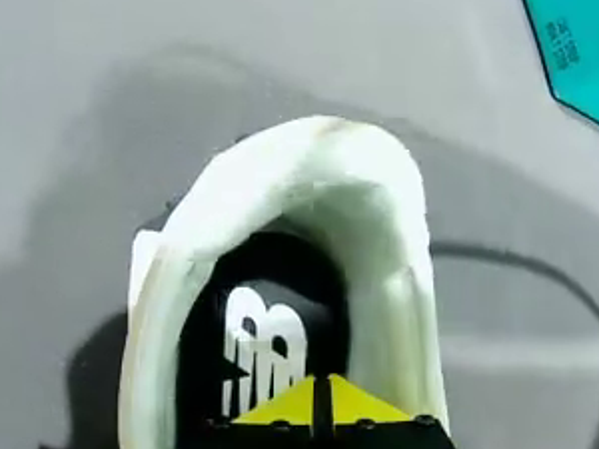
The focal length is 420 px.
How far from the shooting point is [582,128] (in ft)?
0.991

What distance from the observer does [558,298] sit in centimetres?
24.2

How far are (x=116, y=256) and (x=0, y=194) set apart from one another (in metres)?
0.063

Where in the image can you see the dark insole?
(264, 336)

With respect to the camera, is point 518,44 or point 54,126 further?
point 518,44

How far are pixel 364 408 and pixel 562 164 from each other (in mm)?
279

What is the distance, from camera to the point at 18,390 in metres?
0.139

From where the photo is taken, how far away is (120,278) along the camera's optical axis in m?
0.165

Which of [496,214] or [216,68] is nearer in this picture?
[216,68]

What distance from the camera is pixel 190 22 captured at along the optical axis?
0.205 meters

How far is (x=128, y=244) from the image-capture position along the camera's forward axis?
0.170m

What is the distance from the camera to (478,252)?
227 mm

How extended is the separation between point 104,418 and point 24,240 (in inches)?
3.22

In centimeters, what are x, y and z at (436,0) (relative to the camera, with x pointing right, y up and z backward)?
(10.1, 16.9, -27.5)

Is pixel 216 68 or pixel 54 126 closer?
pixel 54 126

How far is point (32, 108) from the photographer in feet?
0.550

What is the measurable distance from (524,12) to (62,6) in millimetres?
372

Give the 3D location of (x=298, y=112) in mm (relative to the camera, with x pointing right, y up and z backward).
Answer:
(-1, 57, -212)
